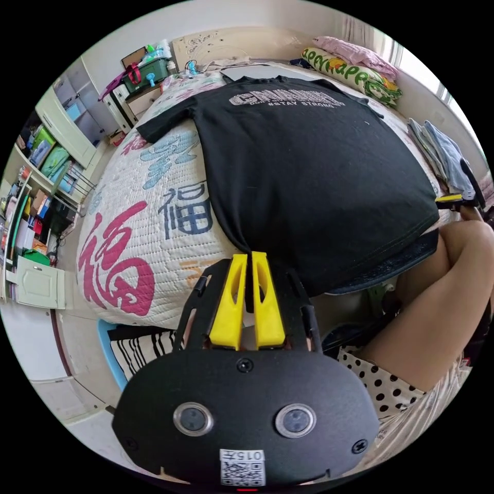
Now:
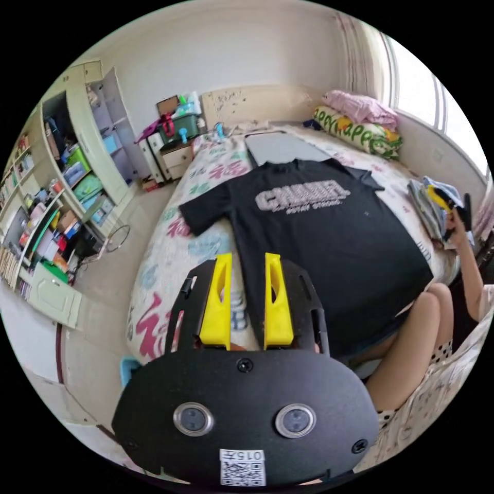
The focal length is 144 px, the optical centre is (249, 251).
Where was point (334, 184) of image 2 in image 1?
[326, 96]
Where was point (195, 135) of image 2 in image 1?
[164, 77]
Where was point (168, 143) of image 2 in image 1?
[134, 91]
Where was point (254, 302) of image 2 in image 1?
[221, 188]
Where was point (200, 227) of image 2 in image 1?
[157, 133]
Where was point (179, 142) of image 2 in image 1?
[147, 87]
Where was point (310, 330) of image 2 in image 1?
on the gripper
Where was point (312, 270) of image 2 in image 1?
[307, 151]
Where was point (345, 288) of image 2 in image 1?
[357, 177]
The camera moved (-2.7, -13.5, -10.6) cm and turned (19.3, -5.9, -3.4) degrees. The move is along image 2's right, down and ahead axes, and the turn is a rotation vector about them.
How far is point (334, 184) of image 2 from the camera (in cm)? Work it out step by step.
In image 1: (326, 96)
Lens distortion: too large to triangulate
Depth by eye ≈ 51.8 cm
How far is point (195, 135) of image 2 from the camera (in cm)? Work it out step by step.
In image 1: (164, 77)
Lens distortion: too large to triangulate
Depth by eye ≈ 146.2 cm
